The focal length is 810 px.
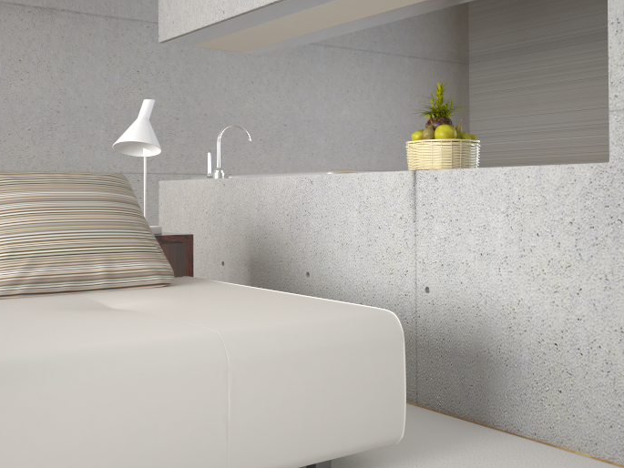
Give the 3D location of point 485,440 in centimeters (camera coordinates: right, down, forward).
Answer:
(64, 76, 303)

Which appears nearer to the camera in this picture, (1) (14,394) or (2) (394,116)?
(1) (14,394)

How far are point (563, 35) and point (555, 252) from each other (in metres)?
5.32

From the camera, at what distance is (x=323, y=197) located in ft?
13.2

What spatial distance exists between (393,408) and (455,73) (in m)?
6.37

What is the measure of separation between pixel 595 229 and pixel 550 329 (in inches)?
16.2

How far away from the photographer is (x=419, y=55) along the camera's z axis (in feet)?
26.8

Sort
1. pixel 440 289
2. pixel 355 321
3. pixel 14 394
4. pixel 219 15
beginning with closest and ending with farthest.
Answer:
1. pixel 14 394
2. pixel 355 321
3. pixel 440 289
4. pixel 219 15

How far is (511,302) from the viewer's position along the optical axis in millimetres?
3103

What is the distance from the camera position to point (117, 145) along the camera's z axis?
4029 mm

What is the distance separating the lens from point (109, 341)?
84.9 inches

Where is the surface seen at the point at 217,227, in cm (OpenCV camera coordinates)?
(-57, -4, 488)

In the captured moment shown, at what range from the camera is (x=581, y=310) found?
286cm

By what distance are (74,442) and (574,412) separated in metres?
1.76

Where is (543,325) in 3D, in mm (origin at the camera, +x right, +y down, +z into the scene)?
(846, 333, 2990)

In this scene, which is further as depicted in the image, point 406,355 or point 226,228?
point 226,228

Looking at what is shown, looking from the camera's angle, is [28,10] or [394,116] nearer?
[28,10]

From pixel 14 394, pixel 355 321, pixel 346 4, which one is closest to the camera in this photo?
pixel 14 394

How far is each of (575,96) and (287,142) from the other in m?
2.76

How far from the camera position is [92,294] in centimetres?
319

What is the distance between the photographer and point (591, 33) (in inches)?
291

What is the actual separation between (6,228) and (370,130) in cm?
505

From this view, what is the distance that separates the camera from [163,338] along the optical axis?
7.29 ft
